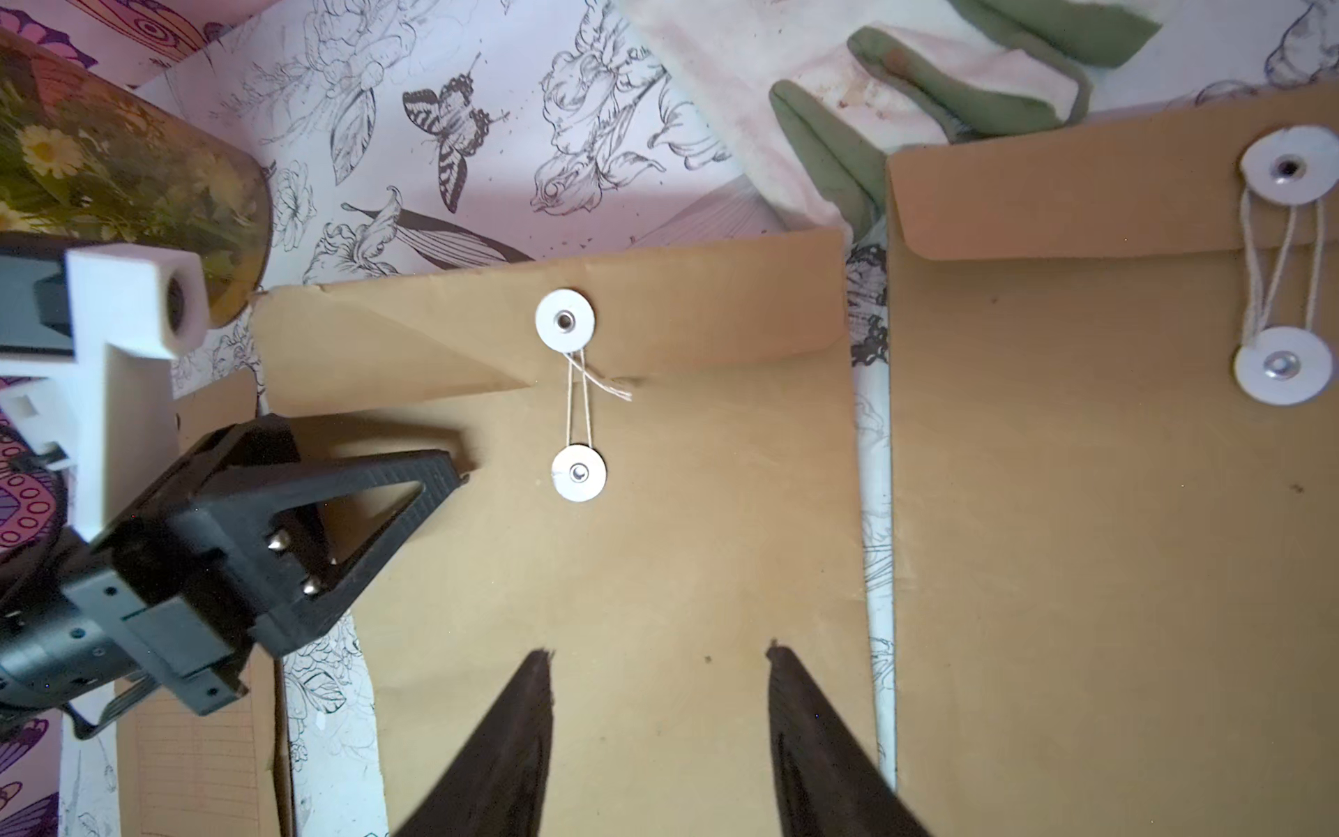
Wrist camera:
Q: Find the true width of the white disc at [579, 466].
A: ~2.5 cm
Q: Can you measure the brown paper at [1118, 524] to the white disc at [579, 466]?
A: ~20.9 cm
